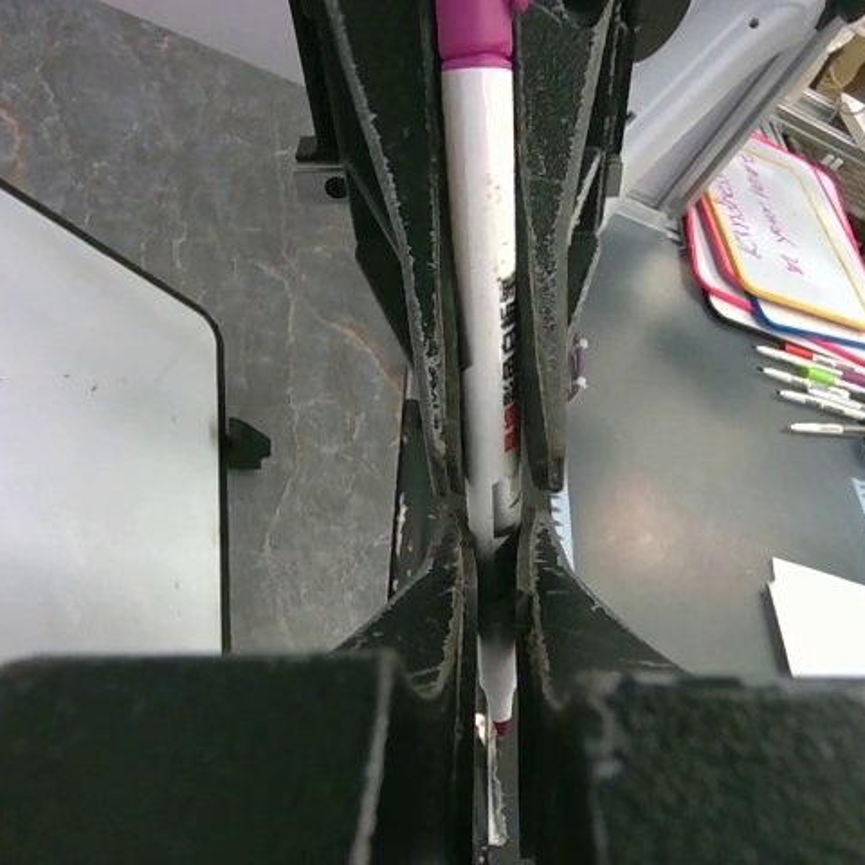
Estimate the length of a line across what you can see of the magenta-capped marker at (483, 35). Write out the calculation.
Physical span ≈ 1.2 cm
Endpoints: (438, 35), (512, 35)
Span in the image = 512 - 438 = 74 px
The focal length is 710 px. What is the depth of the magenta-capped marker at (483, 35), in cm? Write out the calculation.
Depth = focal length · physical span / span in the image = 710 · 1.2 / 74 = 11.5 cm
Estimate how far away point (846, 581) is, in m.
0.623
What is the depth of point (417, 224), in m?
0.117
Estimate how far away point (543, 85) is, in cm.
11.6
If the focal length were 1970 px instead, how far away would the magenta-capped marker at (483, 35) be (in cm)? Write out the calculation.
Depth = focal length · physical span / span in the image = 1970 · 1.2 / 74 = 31.9 cm
